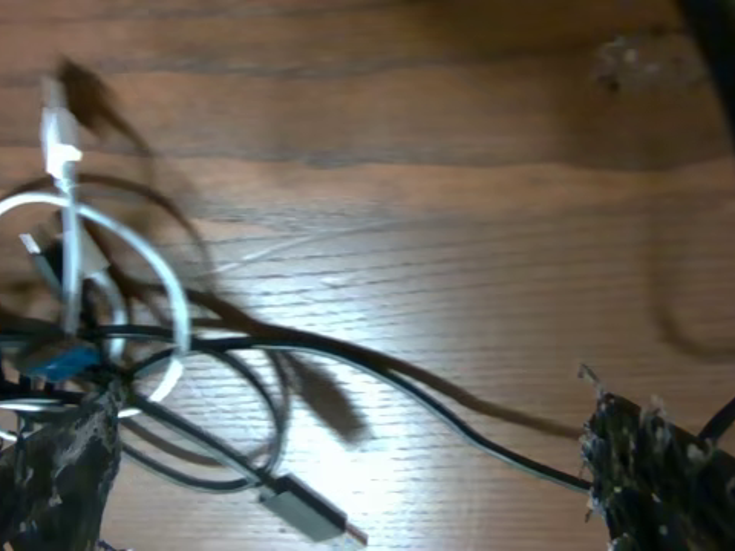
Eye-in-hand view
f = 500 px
the spot at pixel (443, 71) distance from viewpoint (inches) ... 5.6
the spot at pixel (118, 349) distance from lens (inches) ... 6.8
nearer item, the spot at pixel (475, 328) vs the spot at pixel (264, 130) ... spot at pixel (264, 130)
the spot at pixel (723, 150) camera distance (inches) ... 5.9
the spot at pixel (695, 317) depth (from camera) (inches) ... 6.6
3D distance between the spot at pixel (118, 349) and the spot at pixel (475, 328) (inches) ... 5.0
the spot at pixel (118, 227) distance to camera (inches) ... 6.3
